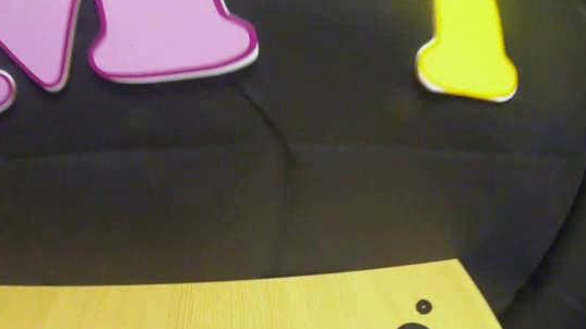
From the camera's viewpoint, the closer of the wooden bench at (339, 306) and the point at (417, 73) is the point at (417, 73).
From the camera's viewpoint, the closer of the point at (264, 168) and the point at (345, 9) is the point at (345, 9).
From the camera's viewpoint, the closer of the point at (147, 133) and the point at (422, 314) is the point at (147, 133).
From the camera's viewpoint, the closer of the point at (242, 304) and the point at (61, 141) is the point at (61, 141).
Straight-line distance, the point at (264, 168) to the point at (417, 73): 207 mm.
The vector from the point at (345, 9) to the wooden bench at (339, 306) has a length of 384 mm.
The actual distance between the point at (147, 133) and the point at (422, 314) is close to 414 mm.
In the real scene, the point at (61, 141) and the point at (242, 304) are separated by 318 mm, point to point.
